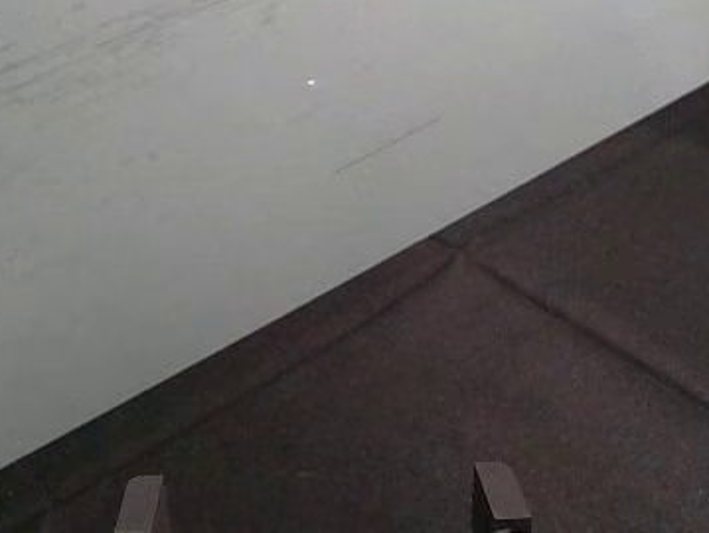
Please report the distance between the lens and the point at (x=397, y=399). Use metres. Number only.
0.466
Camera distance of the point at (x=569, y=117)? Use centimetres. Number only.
77.6
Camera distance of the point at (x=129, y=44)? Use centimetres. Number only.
60.4
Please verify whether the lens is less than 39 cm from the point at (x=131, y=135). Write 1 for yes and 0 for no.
0
